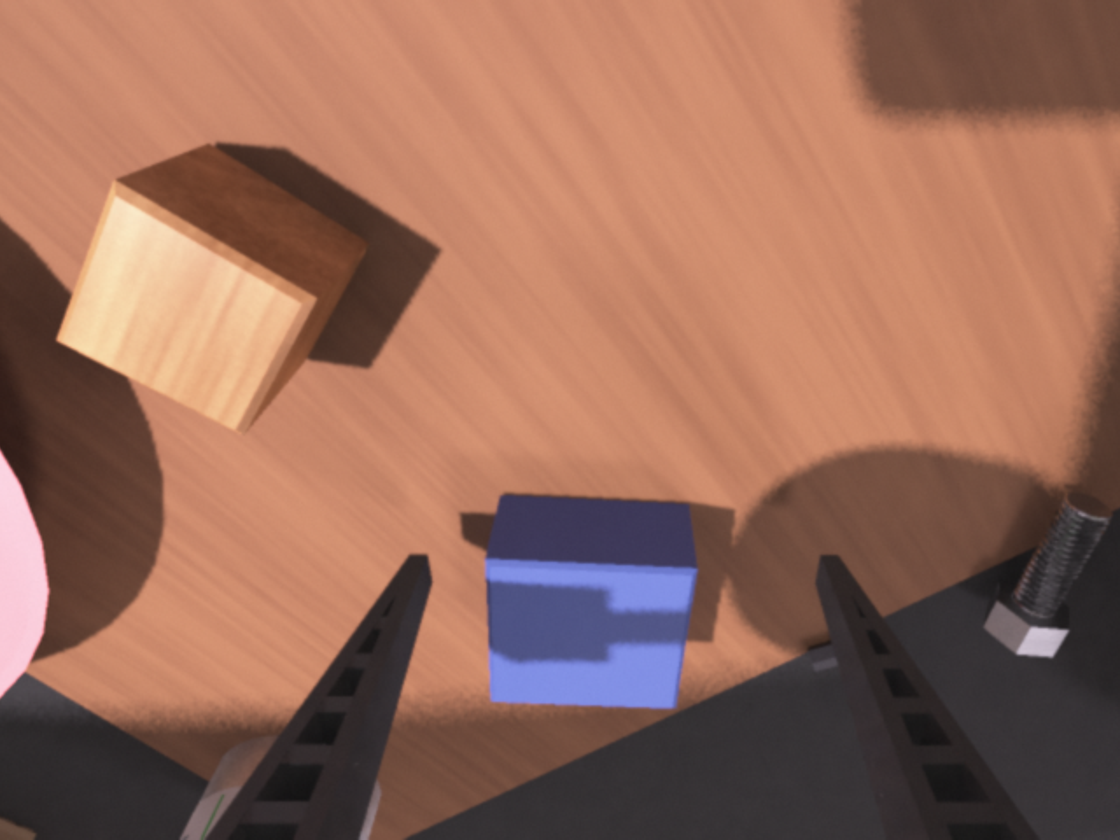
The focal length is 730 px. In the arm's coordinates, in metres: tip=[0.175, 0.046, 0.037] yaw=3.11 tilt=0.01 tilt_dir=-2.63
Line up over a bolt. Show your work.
Bolt: at (1047, 580)
Spot straight below the gripper: (623, 520)
Gap right in the image ≈ 0.095 m
Gap up in the image ≈ -0.010 m
Image right, in the arm's axes = (cos(yaw), sin(yaw)) = (cos(3.11), sin(3.11)) = (-1.000, 0.032)
Image up, in the arm's axes = (-sin(yaw), cos(yaw)) = (-0.032, -1.000)
Move = gap right × image right + gap up × image up = 0.095 × (-1.000, 0.032) + (-0.010) × (-0.032, -1.000) = (-0.095, 0.013) m
New position = tip + move = (0.175, 0.046) + (-0.095, 0.013) = (0.080, 0.059) m
Length of the move = √((-0.095)² + 0.013²) = 0.096 m
Lined up to begin with (within 0.02 m)? 0.096 ≥ 0.02, so no
